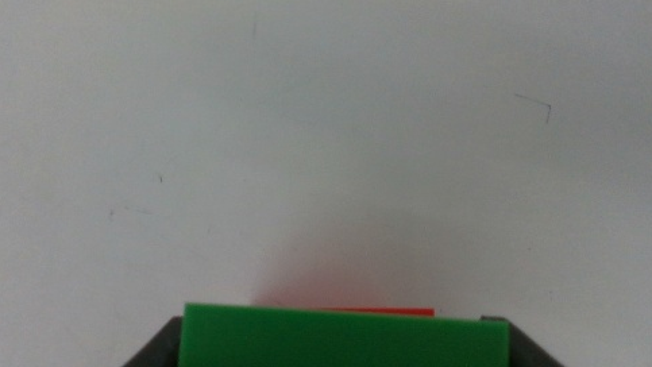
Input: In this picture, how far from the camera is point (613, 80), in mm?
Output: Depth: 239 mm.
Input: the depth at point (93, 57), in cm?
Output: Approximately 21.0 cm.
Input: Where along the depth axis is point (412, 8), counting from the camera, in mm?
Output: It's 233 mm away.
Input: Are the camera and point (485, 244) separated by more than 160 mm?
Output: yep
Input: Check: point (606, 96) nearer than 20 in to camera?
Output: yep
